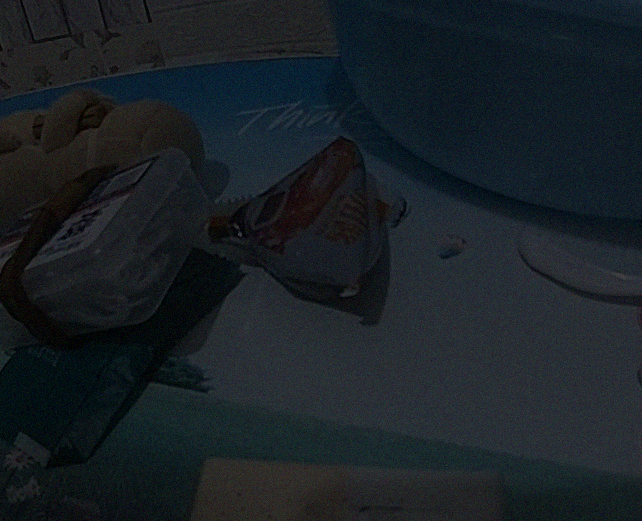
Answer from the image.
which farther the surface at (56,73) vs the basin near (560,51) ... surface at (56,73)
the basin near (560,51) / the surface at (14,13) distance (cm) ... 92
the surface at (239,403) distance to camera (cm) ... 15
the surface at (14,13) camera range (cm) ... 80
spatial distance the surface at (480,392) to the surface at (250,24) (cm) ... 74
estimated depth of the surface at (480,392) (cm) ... 15
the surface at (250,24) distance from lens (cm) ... 77
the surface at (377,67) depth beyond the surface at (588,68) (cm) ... 5
